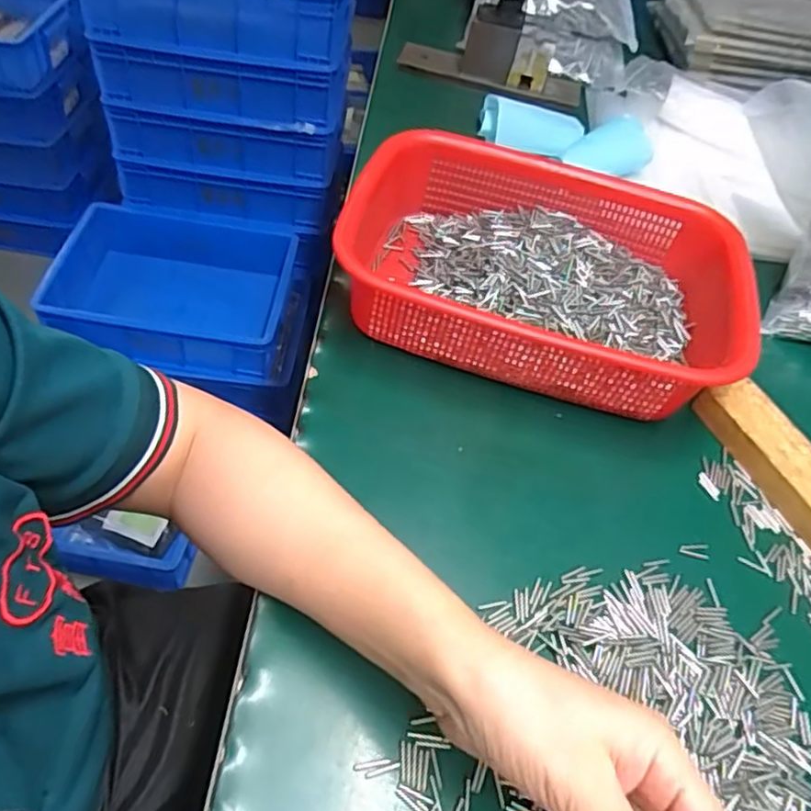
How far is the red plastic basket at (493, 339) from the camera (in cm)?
49.3
